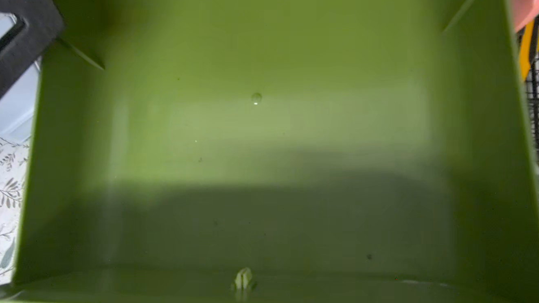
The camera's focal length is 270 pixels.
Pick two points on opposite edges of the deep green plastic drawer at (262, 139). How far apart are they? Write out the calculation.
True span ≈ 19.4 cm
Edges: (32, 138), (532, 141)
Span in the image = √((532 - 32)² + (141 - 138)²) = 500 px
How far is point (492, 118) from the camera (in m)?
0.10
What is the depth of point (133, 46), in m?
0.15
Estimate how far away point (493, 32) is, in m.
0.10
